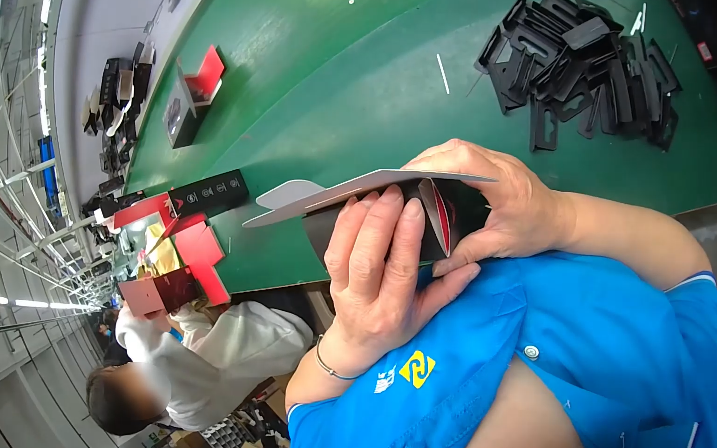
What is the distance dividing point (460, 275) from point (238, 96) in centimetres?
50.1

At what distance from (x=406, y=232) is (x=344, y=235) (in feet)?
0.116

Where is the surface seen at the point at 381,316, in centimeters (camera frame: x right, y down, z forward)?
(1.4, 5.6, 16.7)

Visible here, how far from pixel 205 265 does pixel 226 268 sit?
10.6 centimetres

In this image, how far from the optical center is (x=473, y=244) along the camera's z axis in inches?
7.05

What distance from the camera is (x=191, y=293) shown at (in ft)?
2.504

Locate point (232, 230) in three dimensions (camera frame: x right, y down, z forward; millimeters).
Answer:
(-283, 10, 599)

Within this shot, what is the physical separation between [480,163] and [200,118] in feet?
2.104

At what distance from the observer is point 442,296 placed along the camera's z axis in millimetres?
186

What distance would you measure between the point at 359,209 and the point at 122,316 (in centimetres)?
63.9

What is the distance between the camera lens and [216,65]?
1.522 ft

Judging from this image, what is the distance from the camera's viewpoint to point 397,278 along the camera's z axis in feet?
0.528

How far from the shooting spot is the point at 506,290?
0.631 ft

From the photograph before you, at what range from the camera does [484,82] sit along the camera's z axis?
0.825ft

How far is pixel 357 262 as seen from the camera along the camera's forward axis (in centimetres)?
15.5

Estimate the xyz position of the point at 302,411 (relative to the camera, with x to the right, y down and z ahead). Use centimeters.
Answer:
(-6.0, 20.6, 26.1)

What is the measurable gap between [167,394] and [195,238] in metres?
0.429

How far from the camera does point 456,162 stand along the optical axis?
0.153 meters
